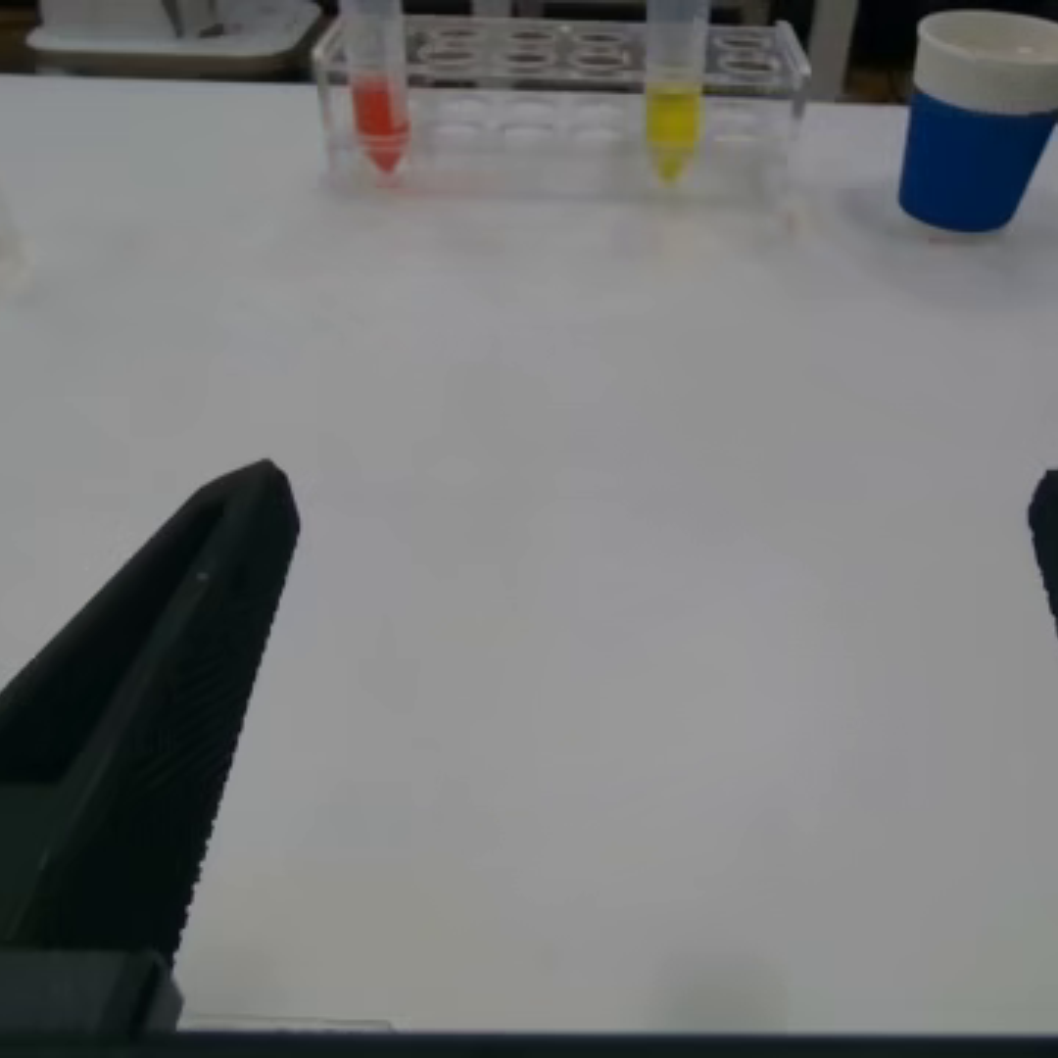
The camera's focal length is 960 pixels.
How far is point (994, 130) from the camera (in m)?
0.438
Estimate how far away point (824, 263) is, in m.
0.468
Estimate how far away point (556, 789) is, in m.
0.254
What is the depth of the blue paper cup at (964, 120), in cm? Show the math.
True span ~ 6.5 cm
Endpoints: (908, 114), (1051, 130)
Span in pixels = sqrt((1051 - 908)**2 + (130 - 114)**2) = 144 px
Distance = focal length * true span / span in pixels = 960 * 6.5 / 144 = 43.3 cm
